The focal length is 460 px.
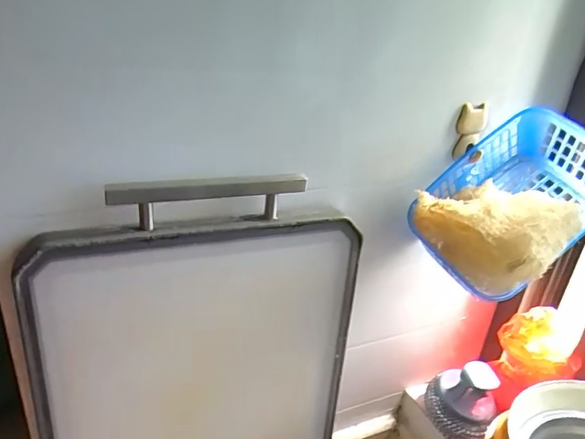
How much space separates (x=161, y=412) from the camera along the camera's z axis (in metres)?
0.44

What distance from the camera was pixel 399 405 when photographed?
0.60 m

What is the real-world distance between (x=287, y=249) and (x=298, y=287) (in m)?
0.04

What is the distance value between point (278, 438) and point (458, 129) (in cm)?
35.9

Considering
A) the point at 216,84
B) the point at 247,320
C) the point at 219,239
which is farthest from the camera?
the point at 247,320

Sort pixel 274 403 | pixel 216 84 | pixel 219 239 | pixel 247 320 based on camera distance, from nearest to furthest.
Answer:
pixel 216 84 < pixel 219 239 < pixel 247 320 < pixel 274 403

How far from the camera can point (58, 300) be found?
32.6cm

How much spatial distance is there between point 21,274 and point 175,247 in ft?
0.33

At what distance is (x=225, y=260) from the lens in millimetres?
363

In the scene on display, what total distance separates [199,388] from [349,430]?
0.23m

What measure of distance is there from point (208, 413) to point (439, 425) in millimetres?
265

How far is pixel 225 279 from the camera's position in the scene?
1.227 feet

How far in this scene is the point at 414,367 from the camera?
1.926 ft

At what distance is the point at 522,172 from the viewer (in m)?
0.48

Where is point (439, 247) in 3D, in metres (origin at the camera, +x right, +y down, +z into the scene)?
(0.136, 0.026, 0.429)

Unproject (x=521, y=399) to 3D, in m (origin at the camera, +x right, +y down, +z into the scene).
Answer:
(0.235, 0.186, 0.478)

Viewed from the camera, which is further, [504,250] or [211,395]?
[211,395]

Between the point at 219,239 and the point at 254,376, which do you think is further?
the point at 254,376

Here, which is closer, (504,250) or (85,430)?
(504,250)

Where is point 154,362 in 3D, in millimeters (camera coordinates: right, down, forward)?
(-125, 129, 414)

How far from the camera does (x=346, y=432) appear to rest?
571mm

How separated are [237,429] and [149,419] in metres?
0.09

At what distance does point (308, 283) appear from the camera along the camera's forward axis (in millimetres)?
401
